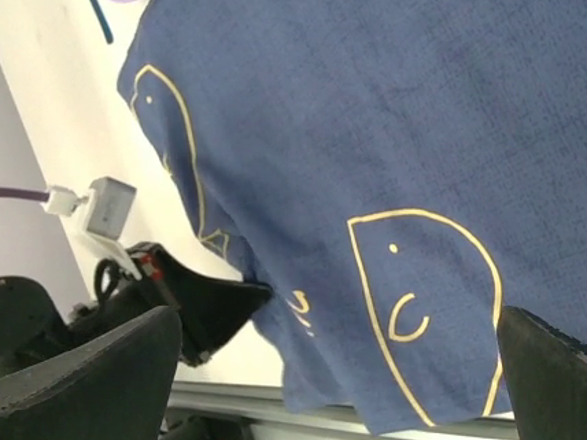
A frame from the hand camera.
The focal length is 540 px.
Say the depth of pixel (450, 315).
About 0.340 m.
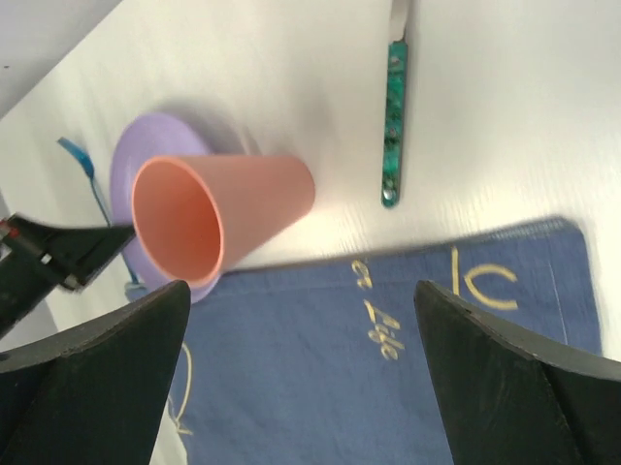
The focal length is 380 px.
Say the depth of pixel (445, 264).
About 0.276 m.
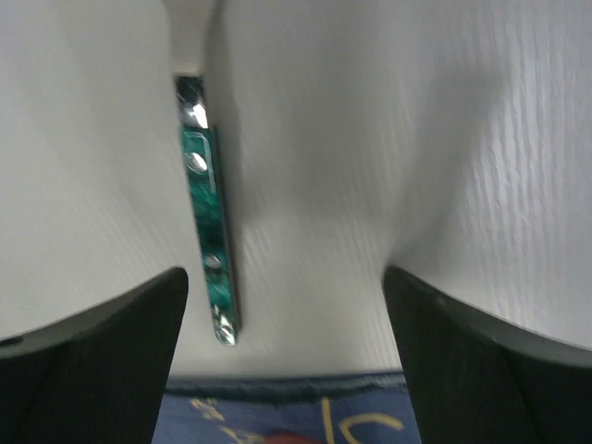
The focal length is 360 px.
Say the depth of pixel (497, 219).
About 0.125 m.
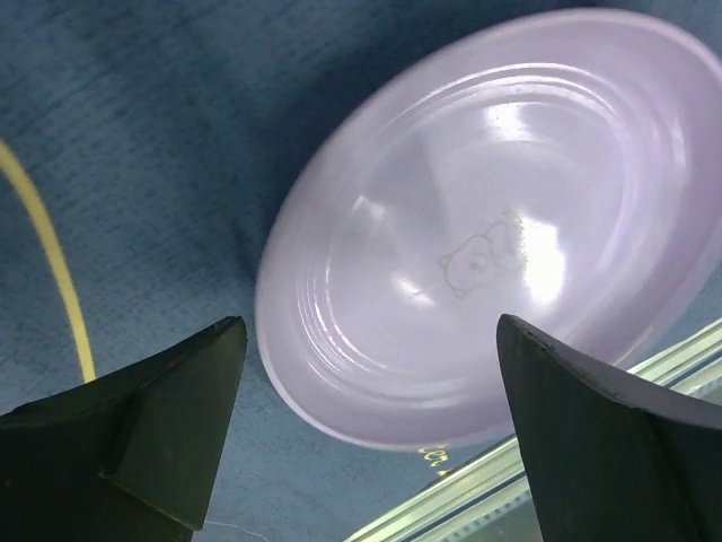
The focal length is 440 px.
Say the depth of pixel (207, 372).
About 0.115 m.
